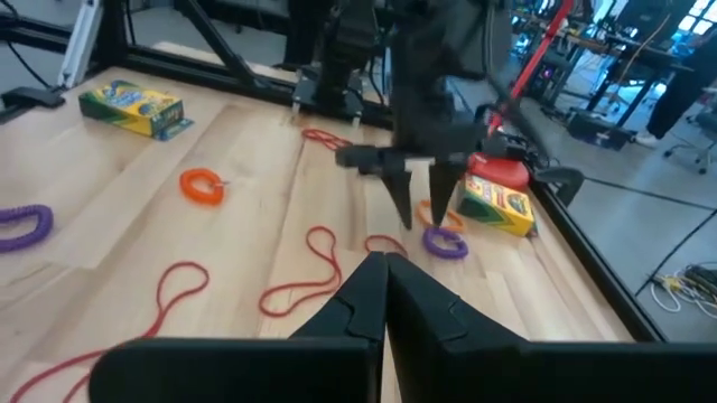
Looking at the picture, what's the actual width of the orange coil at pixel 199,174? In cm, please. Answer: That'd be about 4.9 cm.
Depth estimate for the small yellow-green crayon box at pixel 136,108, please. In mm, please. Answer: That's 463 mm.
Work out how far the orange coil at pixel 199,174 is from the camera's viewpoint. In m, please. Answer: I'd say 0.418 m.
